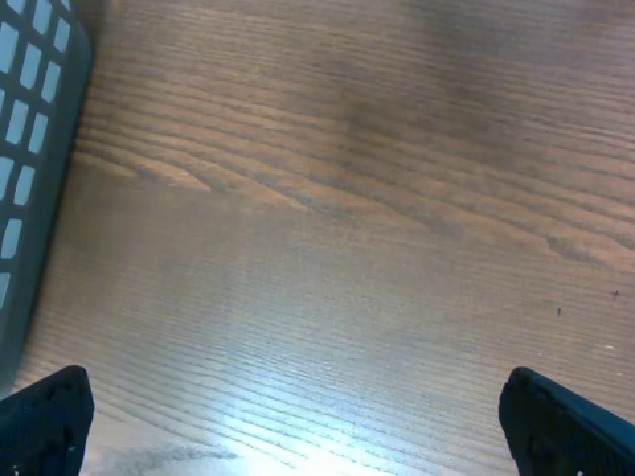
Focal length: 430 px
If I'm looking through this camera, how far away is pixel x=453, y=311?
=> approx. 30.5 cm
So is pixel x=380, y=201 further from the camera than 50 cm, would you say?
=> nope
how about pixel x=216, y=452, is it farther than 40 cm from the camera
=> nope
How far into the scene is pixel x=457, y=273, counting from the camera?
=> approx. 30.7 cm
